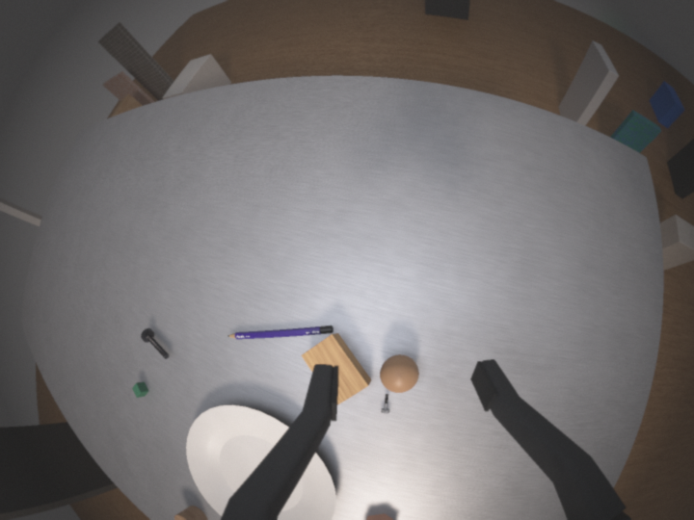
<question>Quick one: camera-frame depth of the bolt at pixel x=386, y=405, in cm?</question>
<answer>~26.1 cm.</answer>
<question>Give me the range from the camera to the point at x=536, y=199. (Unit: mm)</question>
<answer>~284 mm.</answer>
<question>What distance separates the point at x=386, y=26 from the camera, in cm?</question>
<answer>~172.6 cm.</answer>
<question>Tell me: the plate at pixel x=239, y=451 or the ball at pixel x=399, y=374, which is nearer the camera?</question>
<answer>The ball.</answer>
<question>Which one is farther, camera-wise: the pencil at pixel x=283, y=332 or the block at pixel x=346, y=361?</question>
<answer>The pencil.</answer>
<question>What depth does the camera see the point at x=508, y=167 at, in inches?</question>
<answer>~11.9 in.</answer>
